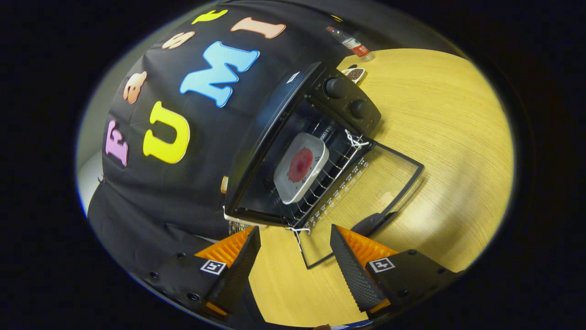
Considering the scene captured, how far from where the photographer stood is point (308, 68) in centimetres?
18.0

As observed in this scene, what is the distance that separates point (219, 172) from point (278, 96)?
0.619 metres

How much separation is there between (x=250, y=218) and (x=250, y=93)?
23.55 inches

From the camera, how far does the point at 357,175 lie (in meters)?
0.261

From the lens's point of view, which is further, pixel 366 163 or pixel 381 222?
pixel 366 163

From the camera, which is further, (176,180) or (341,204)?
(176,180)

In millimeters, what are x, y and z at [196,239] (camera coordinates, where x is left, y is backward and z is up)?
(680, -746, -526)

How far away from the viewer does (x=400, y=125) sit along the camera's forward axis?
0.218m

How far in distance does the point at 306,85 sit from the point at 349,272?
236 millimetres

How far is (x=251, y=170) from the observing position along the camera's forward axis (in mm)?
214

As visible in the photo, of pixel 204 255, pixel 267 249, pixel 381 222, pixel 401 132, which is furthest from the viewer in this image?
pixel 267 249

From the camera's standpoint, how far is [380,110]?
26.7cm

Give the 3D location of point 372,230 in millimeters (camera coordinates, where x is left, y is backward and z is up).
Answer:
(-105, -175, -94)

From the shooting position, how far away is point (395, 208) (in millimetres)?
183

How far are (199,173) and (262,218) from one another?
613mm

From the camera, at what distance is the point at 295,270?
0.277m

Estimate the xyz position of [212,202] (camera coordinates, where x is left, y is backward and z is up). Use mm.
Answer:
(499, -771, -212)

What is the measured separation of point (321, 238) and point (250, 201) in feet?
0.550

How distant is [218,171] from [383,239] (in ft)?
2.487

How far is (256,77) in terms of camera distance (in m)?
0.532

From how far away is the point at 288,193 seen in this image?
0.284m

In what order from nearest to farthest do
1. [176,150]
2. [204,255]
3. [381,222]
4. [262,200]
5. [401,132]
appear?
1. [204,255]
2. [381,222]
3. [401,132]
4. [262,200]
5. [176,150]
